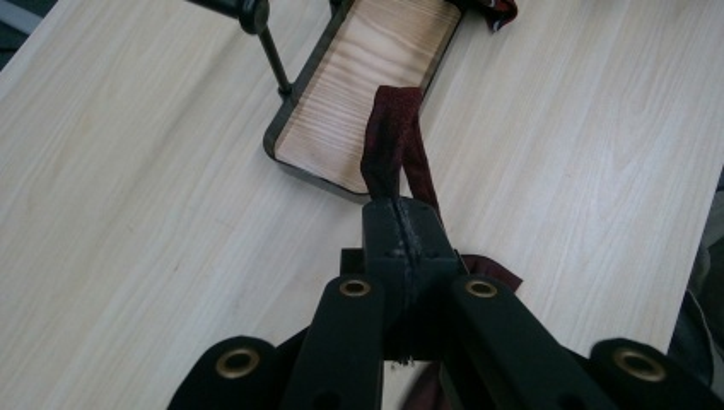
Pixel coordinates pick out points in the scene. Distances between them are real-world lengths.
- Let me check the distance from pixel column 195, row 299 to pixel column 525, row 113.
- 0.300 m
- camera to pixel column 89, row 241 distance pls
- 0.297 m
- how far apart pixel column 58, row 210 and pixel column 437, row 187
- 0.312 m
